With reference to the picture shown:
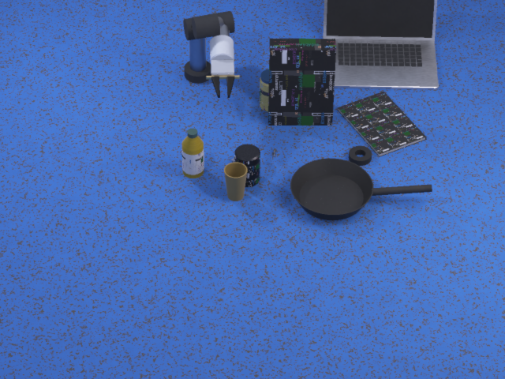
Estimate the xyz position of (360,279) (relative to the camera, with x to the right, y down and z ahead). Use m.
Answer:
(0.299, 0.247, 4.776)

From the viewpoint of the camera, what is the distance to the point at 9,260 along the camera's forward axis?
4.82 metres

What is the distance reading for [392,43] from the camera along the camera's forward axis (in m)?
5.53

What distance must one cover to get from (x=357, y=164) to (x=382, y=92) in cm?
33.5

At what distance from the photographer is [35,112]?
528.5cm

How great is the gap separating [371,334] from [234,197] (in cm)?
63.1

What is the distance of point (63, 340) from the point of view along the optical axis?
460.2cm

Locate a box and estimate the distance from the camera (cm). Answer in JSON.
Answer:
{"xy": [301, 81], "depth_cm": 513.1}

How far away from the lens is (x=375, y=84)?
537.7 centimetres

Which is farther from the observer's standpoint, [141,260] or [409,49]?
[409,49]

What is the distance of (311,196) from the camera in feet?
16.45

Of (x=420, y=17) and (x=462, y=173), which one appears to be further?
(x=420, y=17)

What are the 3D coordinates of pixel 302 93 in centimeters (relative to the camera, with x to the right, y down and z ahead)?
(14.9, -28.5, 516.2)

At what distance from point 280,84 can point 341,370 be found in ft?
3.29

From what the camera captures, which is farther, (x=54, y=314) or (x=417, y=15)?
(x=417, y=15)

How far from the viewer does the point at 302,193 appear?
16.473ft

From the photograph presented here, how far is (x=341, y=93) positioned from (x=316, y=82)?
0.24 m

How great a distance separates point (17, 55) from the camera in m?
5.49
